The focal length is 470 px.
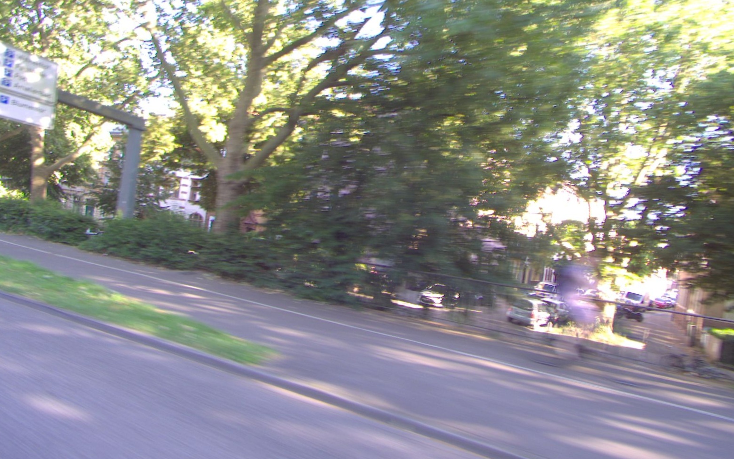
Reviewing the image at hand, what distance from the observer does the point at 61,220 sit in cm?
1769

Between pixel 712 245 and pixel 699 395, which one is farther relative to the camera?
pixel 712 245

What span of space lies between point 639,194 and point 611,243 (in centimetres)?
442

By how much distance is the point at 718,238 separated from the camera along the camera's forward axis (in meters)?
14.9

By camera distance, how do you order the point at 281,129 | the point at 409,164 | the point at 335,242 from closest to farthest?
1. the point at 409,164
2. the point at 335,242
3. the point at 281,129

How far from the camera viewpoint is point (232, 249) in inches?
497

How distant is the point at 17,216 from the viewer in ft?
64.6

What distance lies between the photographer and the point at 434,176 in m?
11.2

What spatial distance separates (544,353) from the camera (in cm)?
697

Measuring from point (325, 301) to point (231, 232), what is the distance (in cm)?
436

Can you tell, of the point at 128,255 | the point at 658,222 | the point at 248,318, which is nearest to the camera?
the point at 248,318

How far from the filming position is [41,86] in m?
13.9

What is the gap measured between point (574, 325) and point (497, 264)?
382 cm

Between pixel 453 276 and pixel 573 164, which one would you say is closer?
pixel 453 276

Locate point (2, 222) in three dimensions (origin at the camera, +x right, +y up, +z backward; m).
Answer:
(-15.41, 0.27, -20.14)

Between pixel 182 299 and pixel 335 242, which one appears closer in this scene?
pixel 182 299

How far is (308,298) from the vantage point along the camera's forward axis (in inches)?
434

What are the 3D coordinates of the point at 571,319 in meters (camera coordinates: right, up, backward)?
(2.95, -1.25, -6.61)

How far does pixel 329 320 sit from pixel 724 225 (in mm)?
13610

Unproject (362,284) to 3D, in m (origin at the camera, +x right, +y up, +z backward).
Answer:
(-0.09, -1.23, -10.59)

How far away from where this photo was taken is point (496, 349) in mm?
7664

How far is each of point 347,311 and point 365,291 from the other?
1.99 ft

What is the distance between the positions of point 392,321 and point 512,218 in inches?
129
